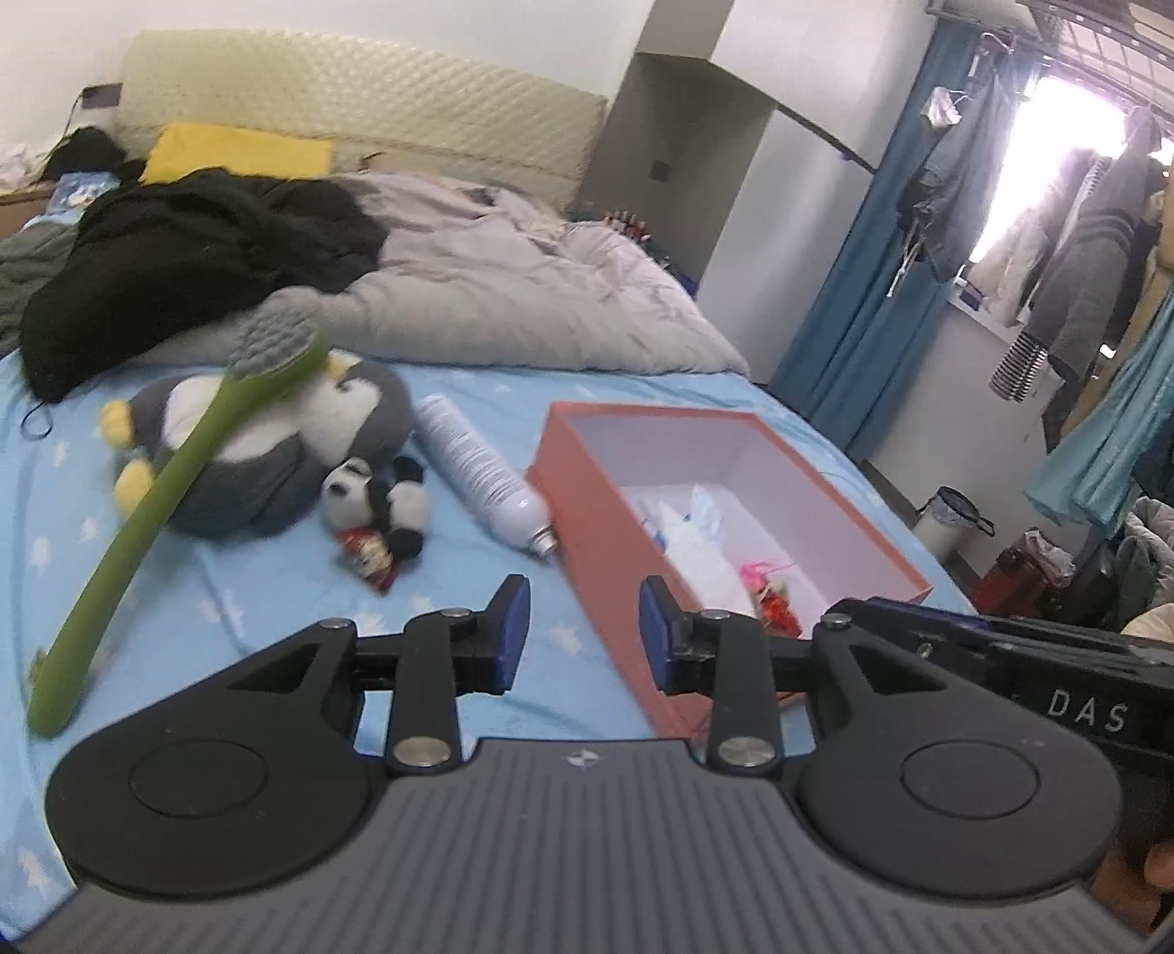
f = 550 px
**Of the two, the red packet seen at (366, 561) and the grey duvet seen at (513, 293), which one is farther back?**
The grey duvet.

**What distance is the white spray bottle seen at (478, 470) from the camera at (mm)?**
555 mm.

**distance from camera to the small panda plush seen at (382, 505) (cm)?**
47.4 cm.

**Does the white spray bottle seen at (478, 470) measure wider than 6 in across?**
No.

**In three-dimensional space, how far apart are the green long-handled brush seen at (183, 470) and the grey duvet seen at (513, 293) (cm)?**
58.6 cm.

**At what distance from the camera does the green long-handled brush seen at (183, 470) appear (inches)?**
13.8 in.

